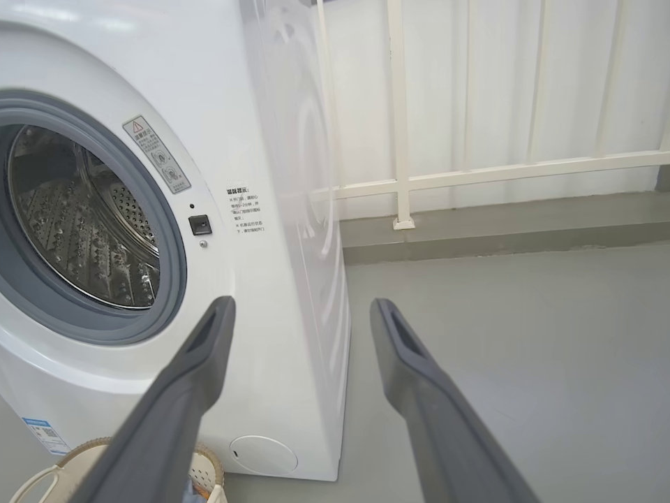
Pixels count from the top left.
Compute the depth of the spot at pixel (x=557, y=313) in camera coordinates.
around 85.7 cm

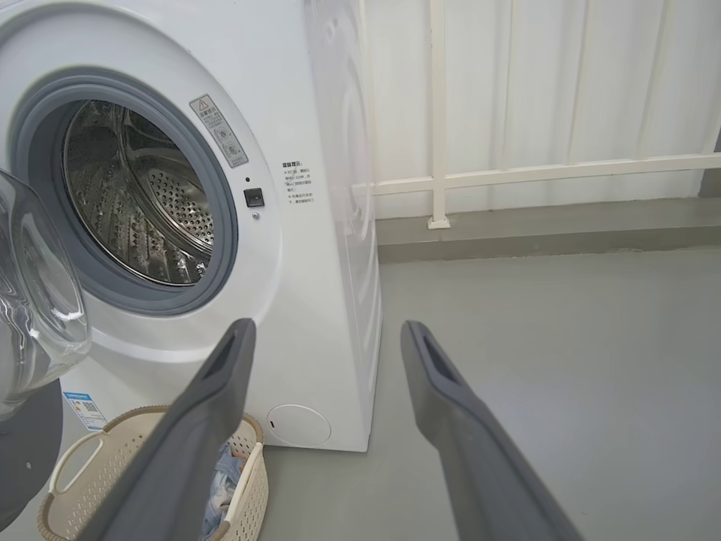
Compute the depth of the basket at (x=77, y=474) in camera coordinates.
around 47.2 cm

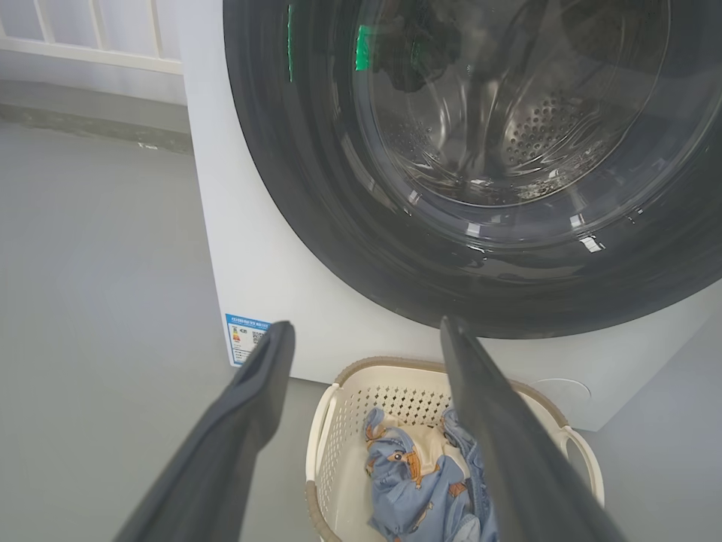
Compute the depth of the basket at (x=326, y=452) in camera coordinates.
around 39.3 cm

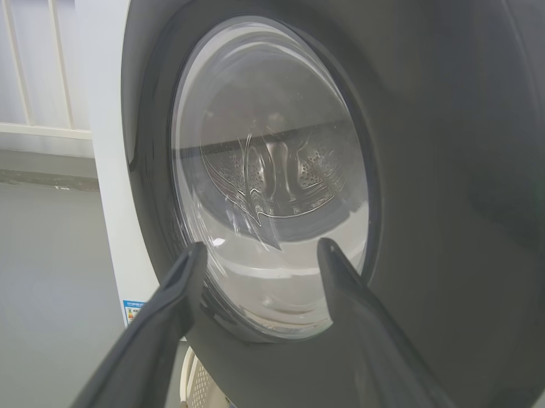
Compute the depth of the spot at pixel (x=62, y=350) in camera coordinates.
around 57.2 cm

